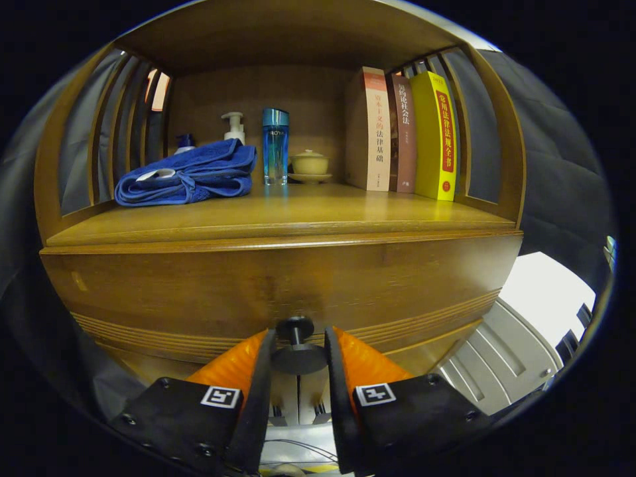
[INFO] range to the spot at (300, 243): 13 cm
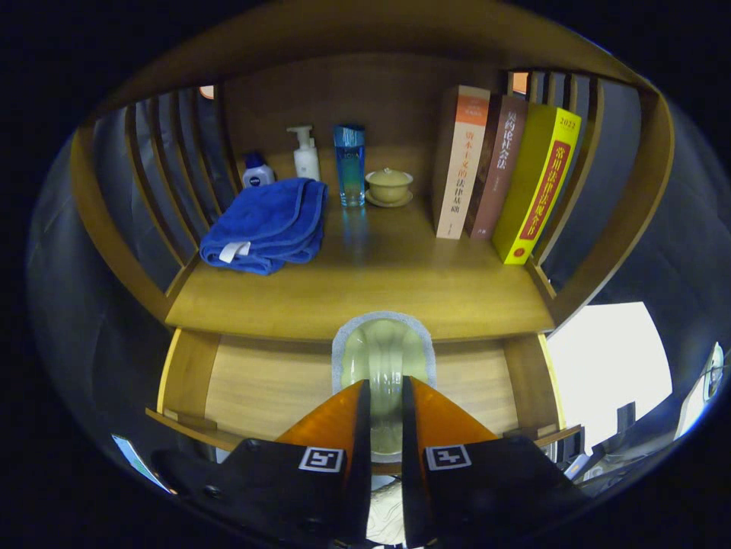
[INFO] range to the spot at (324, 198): 38 cm
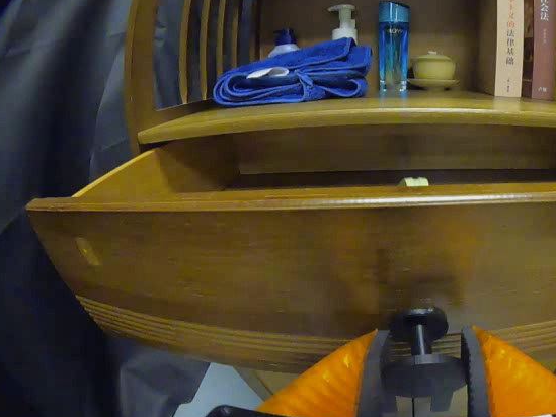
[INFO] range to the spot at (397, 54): 47 cm
